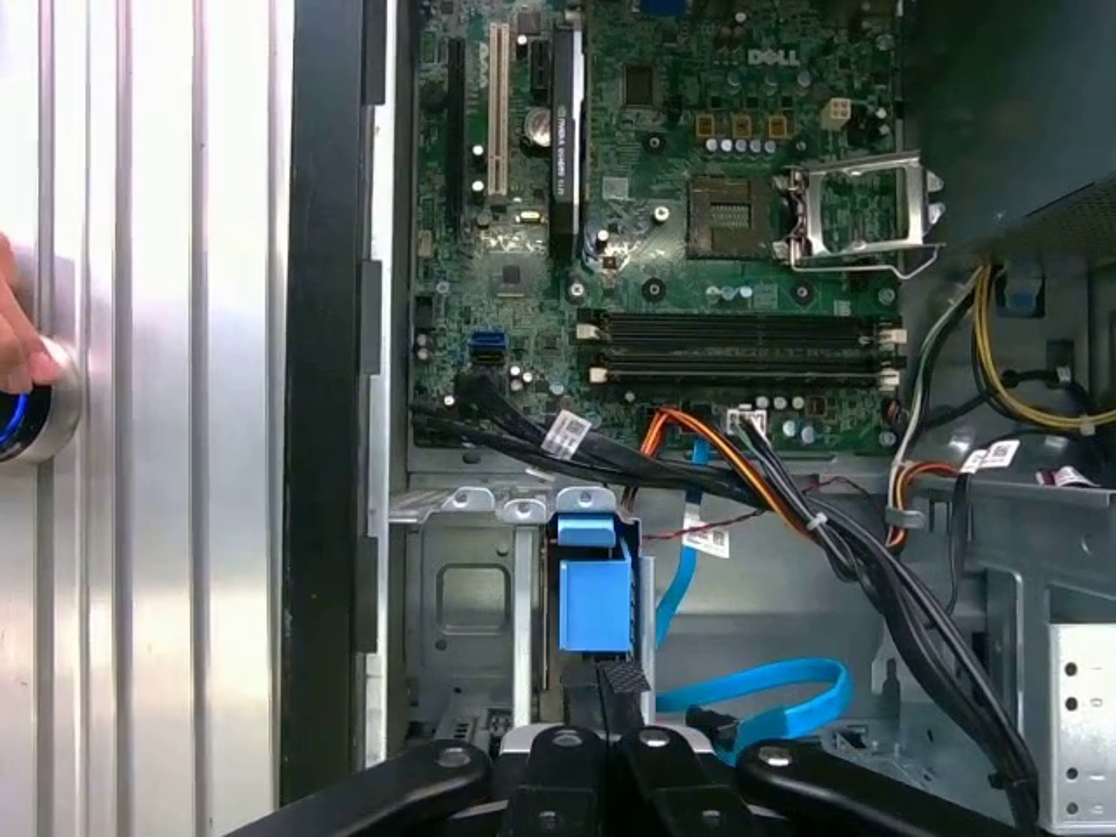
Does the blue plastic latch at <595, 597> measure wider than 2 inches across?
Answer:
nope
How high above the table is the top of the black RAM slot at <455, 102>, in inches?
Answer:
1.0
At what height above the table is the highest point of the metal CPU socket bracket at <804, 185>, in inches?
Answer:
1.5
